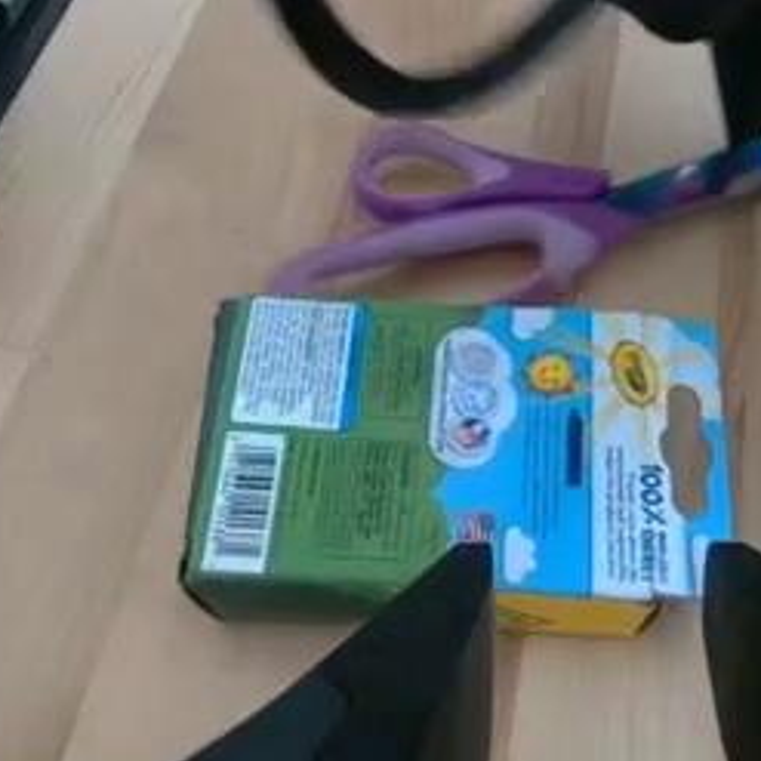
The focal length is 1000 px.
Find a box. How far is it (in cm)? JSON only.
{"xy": [423, 429], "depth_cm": 22.1}
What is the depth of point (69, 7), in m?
0.332
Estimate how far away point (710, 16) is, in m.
0.201
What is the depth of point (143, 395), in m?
0.257
